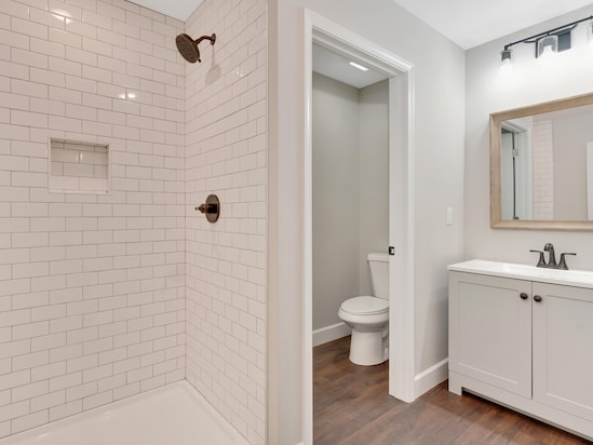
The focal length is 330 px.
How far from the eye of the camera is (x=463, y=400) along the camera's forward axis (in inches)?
88.0

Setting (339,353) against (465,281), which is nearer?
(465,281)

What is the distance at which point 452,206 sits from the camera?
101 inches

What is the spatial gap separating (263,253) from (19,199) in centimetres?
129

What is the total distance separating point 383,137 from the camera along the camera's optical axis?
3.27 m

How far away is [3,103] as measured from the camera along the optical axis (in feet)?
5.21

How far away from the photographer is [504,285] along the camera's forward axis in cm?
207

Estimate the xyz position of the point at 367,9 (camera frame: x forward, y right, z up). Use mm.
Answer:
(1899, 400, 1209)

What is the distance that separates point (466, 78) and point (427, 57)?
0.56 meters

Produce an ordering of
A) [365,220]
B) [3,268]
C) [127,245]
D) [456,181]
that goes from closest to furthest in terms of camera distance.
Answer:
[3,268], [127,245], [456,181], [365,220]

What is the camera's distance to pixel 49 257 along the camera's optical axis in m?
1.72

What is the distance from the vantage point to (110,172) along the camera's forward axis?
1916 mm

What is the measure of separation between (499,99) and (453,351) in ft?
6.04

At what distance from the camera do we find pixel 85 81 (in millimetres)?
1823

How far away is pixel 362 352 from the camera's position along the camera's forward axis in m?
2.75

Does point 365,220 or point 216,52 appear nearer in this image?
point 216,52

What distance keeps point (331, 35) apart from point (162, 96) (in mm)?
1130

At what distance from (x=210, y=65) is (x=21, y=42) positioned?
94 cm

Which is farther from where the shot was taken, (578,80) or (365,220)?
(365,220)

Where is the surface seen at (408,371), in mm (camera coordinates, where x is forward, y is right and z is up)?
(2205, 729, -970)

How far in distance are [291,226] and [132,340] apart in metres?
1.31

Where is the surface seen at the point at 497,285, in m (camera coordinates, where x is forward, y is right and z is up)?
(2.10, 1.23, -0.39)

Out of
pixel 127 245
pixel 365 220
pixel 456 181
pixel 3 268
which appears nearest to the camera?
pixel 3 268
